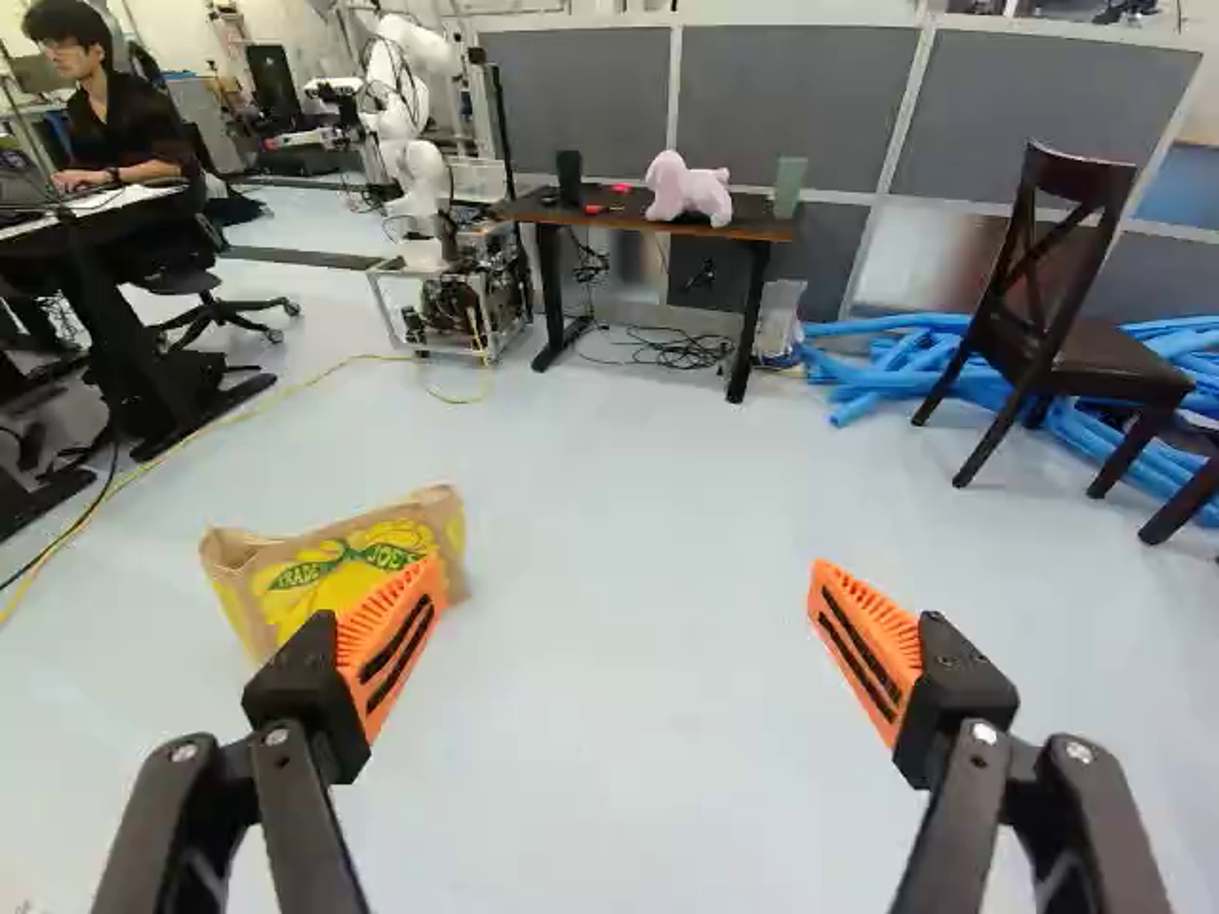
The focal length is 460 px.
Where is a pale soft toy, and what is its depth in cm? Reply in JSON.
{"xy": [682, 189], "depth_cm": 141.6}
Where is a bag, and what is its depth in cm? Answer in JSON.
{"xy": [273, 581], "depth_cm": 88.6}
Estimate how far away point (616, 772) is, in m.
0.854
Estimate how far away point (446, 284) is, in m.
1.901
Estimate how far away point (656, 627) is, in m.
1.082
